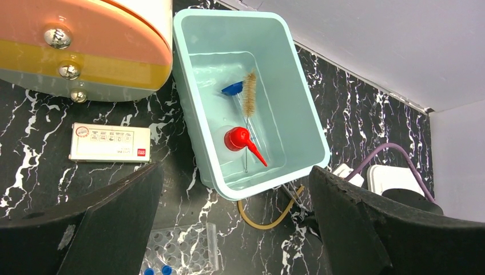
With a forward move of 15 centimeters, do the fingertips end up short of where they'd be level with the bristle brush at (249, 94)?
(A) No
(B) Yes
-> B
To reach the bristle brush at (249, 94) in this image, which way should the red-nozzled white squeeze bottle at (240, 139) go vertically?
(A) up
(B) down
-> A
Tell me if the bristle brush at (249, 94) is on the right or left side of the gripper as shown in the photo.
(A) right
(B) left
-> A
